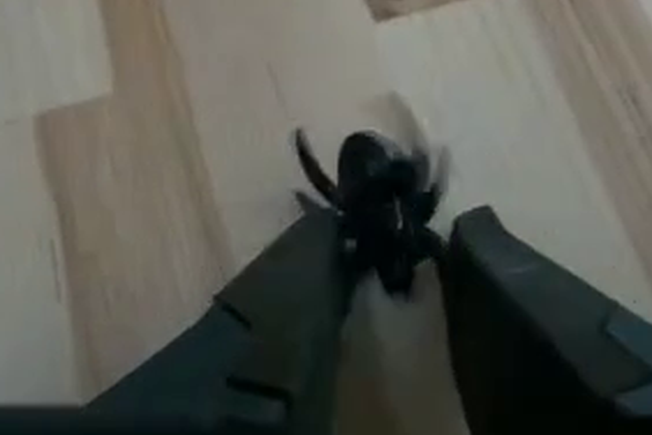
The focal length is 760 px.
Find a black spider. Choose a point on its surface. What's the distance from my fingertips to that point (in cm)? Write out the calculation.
Where the fingertips would meet: at (406, 250), depth ~ 10.9 cm
Black spider: at (387, 193), depth ~ 9.8 cm
Ahead = object depth - fingertip depth = 9.8 - 10.9 = -1.1 cm
Right of the fingertips ~ -0.3 cm
Down from the fingertips ~ -0.9 cm
Straight-line distance = sqrt(ahead**2 + right**2 + down**2) = sqrt((-1.1)**2 + (-0.3)**2 + (-0.9)**2) = 1.5 cm
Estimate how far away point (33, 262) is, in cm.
9.8
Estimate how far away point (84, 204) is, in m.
0.10
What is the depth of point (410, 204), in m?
0.10
